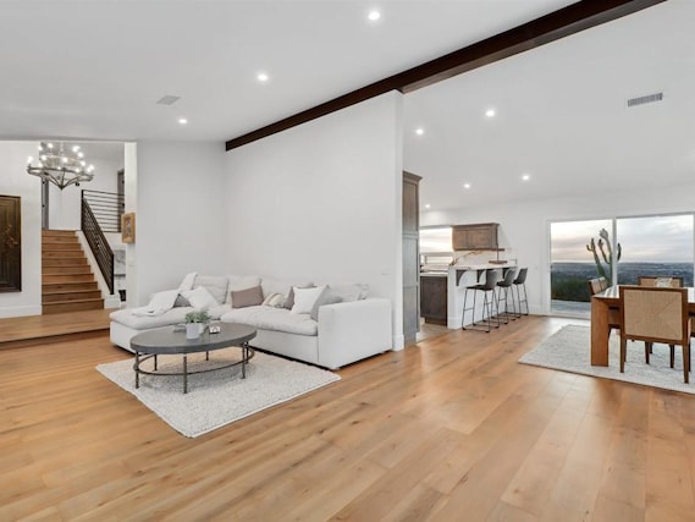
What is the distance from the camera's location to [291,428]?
8.57 feet

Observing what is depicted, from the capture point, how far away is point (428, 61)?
4.07 metres

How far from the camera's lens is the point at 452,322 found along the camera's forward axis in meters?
6.16

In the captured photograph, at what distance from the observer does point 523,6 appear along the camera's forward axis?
3111 millimetres

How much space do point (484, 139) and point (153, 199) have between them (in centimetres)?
562

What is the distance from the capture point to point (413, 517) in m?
1.67

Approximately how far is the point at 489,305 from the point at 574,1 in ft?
17.0

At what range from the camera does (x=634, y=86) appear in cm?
413

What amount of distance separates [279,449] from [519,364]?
288cm

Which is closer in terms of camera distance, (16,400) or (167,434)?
(167,434)

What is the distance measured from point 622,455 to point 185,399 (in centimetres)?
317

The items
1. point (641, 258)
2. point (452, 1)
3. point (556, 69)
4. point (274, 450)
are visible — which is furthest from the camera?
point (641, 258)

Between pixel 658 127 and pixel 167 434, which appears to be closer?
pixel 167 434

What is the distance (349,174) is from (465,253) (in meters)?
4.94

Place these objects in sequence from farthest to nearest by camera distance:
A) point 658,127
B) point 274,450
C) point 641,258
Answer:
point 641,258
point 658,127
point 274,450

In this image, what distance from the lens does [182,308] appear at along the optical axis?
533cm

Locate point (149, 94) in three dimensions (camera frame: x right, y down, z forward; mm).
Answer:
(-2416, -2034, 4599)

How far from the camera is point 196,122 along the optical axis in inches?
226

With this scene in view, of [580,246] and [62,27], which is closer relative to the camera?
[62,27]

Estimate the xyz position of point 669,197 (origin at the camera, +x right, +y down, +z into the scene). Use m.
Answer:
(5.84, -1.15, 6.43)

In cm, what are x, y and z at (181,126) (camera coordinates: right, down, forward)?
(-256, -208, 580)

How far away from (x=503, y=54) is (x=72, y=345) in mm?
6532

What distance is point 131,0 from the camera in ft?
9.54
